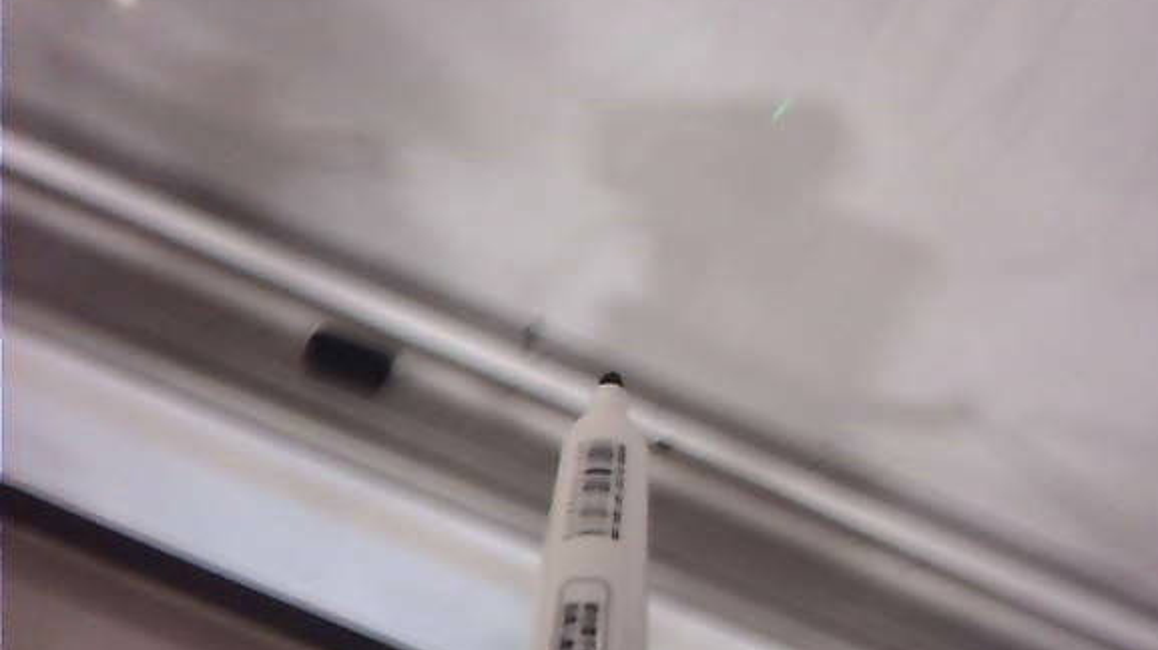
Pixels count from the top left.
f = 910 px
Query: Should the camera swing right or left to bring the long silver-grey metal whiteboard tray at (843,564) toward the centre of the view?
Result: right
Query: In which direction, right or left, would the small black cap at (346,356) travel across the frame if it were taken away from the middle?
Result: left
